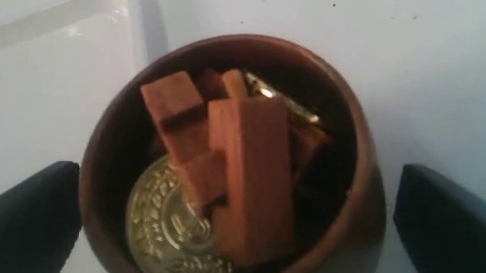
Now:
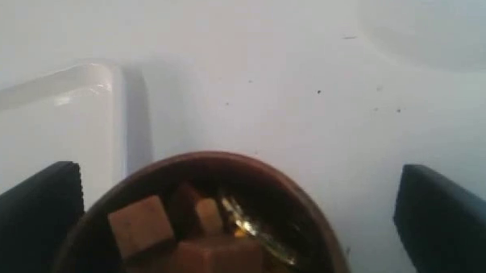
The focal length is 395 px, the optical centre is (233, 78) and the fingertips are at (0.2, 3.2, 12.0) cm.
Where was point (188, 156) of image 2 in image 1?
[211, 40]
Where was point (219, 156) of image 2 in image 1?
[241, 38]
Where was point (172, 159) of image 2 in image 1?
[196, 44]
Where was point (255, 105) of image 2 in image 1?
[270, 22]
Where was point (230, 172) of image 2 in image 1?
[253, 53]
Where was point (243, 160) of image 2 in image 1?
[264, 40]
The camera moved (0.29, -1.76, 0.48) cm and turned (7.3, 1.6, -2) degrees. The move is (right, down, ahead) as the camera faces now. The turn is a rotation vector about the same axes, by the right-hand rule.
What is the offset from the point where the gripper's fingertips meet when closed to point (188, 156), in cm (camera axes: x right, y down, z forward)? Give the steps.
Match in image 1: (211, 40)
Lens distortion: small
With the camera's turn undone = (211, 40) rotated by (-7.3, -1.6, 2) degrees = (200, 89)
Disparity in y = 89 − 156 = -67 px
Pixels from centre = 89 − 78 = 11 px
Depth = (focal length × move down − pixels from centre × move ahead) ÷ disparity = (395 × (-1.76) − 11 × 0.48) ÷ (-67) = (-695.2 − 5.28) ÷ (-67) = -700.48 ÷ (-67) = 10.5 cm
Right of the camera = (x − centre x) × depth ÷ focal length = (188 − 233) × 10.5 ÷ 395 = -1.2 cm
Down from the camera = (y − centre y) × depth ÷ focal length = (156 − 78) × 10.5 ÷ 395 = 2.1 cm
From the fingertips = (right, down, depth) − fingertips = (-1.2, 2.1, 10.5) − (0.2, 3.2, 12.0) = (-1.4, -1.1, -1.5) cm
Is that point where the fingertips would close? maybe
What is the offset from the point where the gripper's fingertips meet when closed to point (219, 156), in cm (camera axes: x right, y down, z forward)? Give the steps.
Match in image 1: (241, 38)
Lens distortion: small
With the camera's turn undone = (241, 38) rotated by (-7.3, -1.6, 2) degrees = (230, 89)
Disparity in y = 89 − 156 = -67 px
Pixels from centre = 89 − 78 = 11 px
Depth = (focal length × move down − pixels from centre × move ahead) ÷ disparity = (395 × (-1.76) − 11 × 0.48) ÷ (-67) = (-695.2 − 5.28) ÷ (-67) = -700.48 ÷ (-67) = 10.5 cm
Right of the camera = (x − centre x) × depth ÷ focal length = (219 − 233) × 10.5 ÷ 395 = -0.4 cm
Down from the camera = (y − centre y) × depth ÷ focal length = (156 − 78) × 10.5 ÷ 395 = 2.1 cm
From the fingertips = (right, down, depth) − fingertips = (-0.4, 2.1, 10.5) − (0.2, 3.2, 12.0) = (-0.6, -1.1, -1.5) cm
Is that point where the fingertips would close? maybe
